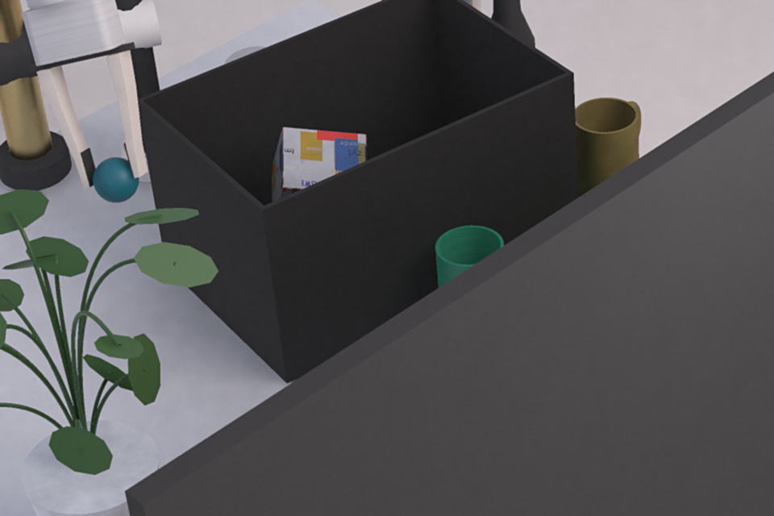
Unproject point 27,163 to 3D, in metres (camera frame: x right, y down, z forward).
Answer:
(-0.422, -0.111, 2.505)

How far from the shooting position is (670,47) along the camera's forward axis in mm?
4062

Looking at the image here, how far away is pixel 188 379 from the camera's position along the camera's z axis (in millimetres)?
2217

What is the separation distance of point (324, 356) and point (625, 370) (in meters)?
0.54

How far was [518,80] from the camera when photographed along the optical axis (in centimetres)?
231.0

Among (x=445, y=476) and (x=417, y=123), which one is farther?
(x=417, y=123)

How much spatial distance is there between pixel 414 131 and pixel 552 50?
1.65 m

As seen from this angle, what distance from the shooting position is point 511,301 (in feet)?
5.19

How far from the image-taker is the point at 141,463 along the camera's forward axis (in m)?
1.95

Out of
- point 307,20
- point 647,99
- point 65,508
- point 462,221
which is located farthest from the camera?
point 647,99

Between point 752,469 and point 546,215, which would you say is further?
point 546,215

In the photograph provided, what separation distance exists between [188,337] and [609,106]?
0.54 metres

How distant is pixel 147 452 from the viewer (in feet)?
6.42

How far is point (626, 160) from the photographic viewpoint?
237.0 cm

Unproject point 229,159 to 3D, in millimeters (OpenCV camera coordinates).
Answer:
(-174, -109, 2347)

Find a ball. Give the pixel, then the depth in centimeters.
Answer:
[114,180], 197.1 centimeters

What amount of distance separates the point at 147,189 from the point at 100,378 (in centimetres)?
34.3

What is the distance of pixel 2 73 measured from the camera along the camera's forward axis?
7.958ft
